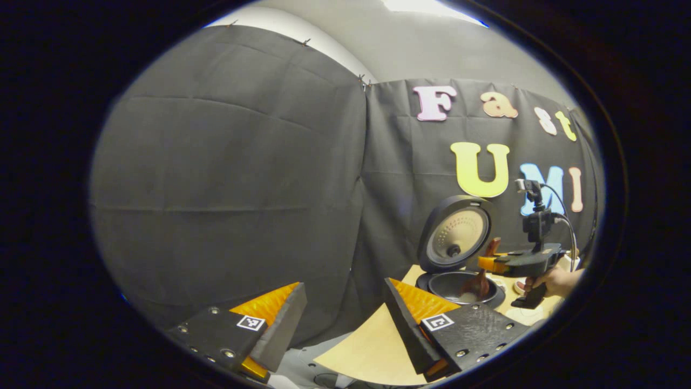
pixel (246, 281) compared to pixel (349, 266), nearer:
Pixel (246, 281).
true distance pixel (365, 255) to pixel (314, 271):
15.1 inches.
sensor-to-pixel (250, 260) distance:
21.2 inches.
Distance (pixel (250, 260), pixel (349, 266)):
24.2 inches.
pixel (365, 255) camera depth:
40.9 inches.
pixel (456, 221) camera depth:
16.2 inches.
